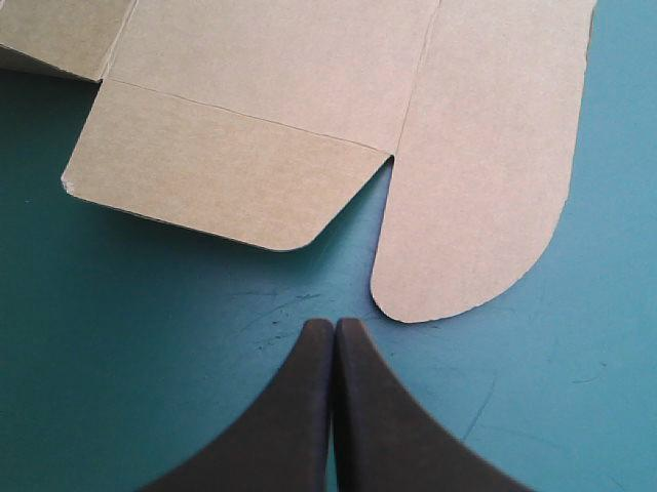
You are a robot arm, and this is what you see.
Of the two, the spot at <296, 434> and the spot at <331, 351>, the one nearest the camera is the spot at <296, 434>.
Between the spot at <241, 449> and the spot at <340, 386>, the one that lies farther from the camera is the spot at <340, 386>.
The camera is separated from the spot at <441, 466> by 0.065 m.
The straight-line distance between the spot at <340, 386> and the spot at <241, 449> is 0.030 m.
